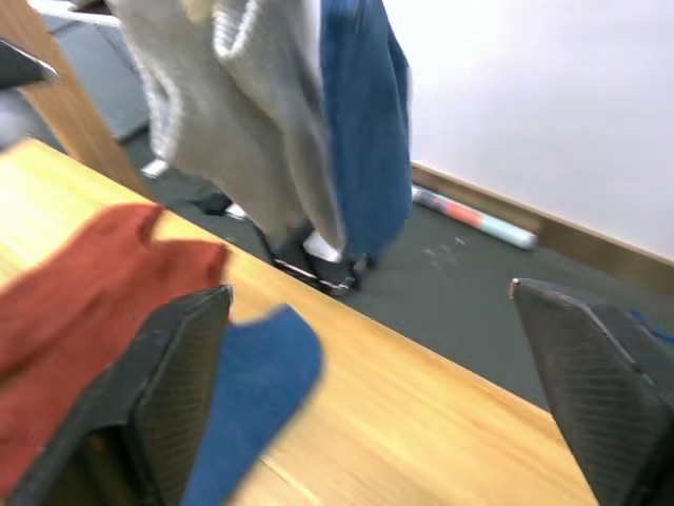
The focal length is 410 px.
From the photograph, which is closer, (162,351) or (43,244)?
(162,351)

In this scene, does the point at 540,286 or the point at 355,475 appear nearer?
the point at 540,286

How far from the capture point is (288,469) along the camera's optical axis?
226 millimetres

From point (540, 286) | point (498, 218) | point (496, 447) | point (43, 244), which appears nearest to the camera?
point (540, 286)

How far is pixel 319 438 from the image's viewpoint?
235mm

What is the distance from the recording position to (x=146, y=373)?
0.063 meters

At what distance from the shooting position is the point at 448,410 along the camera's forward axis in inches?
9.36

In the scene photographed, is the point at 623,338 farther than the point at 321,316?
No

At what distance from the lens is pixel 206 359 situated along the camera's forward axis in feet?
0.266

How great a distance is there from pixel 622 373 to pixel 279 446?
20.7 centimetres

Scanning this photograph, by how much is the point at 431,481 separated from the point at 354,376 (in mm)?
71

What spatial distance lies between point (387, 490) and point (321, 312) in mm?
115

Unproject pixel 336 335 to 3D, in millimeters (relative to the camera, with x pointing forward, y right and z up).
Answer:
(274, -1, -56)

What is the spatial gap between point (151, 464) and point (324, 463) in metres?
0.186

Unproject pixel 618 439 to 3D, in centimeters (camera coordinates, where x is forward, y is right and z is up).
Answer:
(6.5, 4.5, -3.0)

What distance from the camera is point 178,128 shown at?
0.211 meters

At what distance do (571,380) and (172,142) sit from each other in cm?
20.7

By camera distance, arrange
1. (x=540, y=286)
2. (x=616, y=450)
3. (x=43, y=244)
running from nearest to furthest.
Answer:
(x=616, y=450), (x=540, y=286), (x=43, y=244)

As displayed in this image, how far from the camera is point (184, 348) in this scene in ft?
0.232

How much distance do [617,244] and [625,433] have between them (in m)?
0.974

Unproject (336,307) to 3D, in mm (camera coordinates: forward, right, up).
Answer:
(289, -1, -39)

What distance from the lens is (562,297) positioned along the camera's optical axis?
8.4cm

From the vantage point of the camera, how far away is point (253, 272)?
0.996 feet
